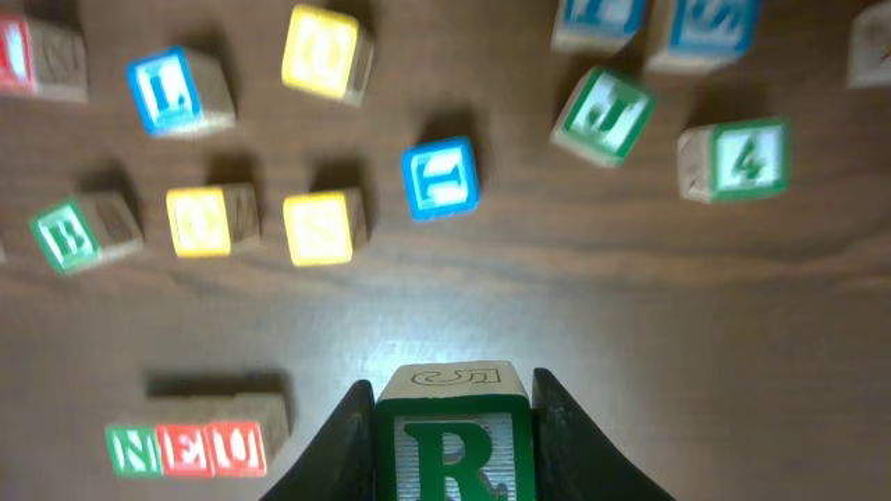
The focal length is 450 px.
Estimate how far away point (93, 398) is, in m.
0.279
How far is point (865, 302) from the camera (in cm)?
22.0
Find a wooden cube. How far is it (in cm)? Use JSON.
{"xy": [212, 210], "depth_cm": 21.4}
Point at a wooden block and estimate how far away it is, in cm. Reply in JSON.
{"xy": [453, 412], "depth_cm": 8.2}
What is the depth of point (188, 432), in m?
0.240
